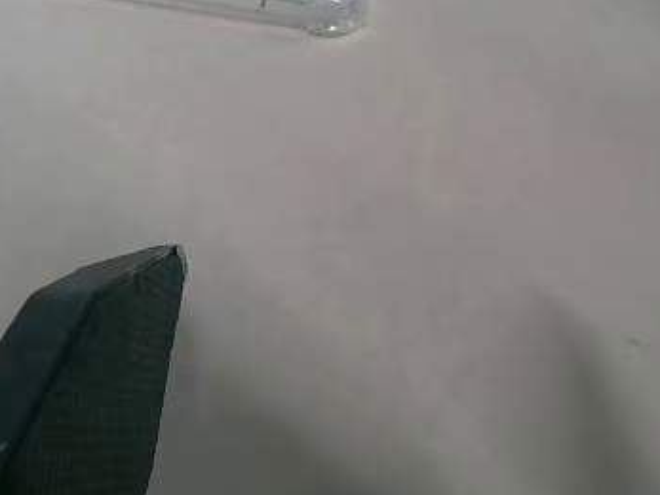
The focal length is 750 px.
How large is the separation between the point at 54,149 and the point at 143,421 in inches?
3.22

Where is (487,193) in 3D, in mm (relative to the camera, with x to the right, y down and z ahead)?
(32, -11, 152)

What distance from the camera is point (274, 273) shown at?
0.136 meters

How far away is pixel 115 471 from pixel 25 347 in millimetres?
17

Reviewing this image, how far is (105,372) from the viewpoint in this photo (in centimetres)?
7.6

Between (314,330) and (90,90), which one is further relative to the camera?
(90,90)

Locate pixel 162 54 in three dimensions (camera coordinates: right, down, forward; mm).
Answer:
(-37, -43, 170)

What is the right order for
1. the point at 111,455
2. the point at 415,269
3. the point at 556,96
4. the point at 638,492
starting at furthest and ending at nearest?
1. the point at 556,96
2. the point at 415,269
3. the point at 638,492
4. the point at 111,455

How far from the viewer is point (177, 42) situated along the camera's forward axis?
173 mm

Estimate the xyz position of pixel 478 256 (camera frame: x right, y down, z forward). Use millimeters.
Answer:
(28, 2, 142)

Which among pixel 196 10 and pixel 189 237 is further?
pixel 196 10

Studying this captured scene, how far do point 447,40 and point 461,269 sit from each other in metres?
0.069

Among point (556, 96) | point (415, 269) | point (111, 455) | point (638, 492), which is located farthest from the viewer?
point (556, 96)

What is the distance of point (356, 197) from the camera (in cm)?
14.9

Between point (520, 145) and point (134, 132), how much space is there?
0.081 m

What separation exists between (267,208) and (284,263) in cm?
1.3

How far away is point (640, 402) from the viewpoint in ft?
0.408

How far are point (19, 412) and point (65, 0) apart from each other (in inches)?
5.54

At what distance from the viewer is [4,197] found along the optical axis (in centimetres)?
14.2

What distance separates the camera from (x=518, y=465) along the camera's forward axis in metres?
0.117

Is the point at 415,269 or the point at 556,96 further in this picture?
the point at 556,96

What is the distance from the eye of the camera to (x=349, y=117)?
0.163 metres

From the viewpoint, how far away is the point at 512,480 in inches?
4.57
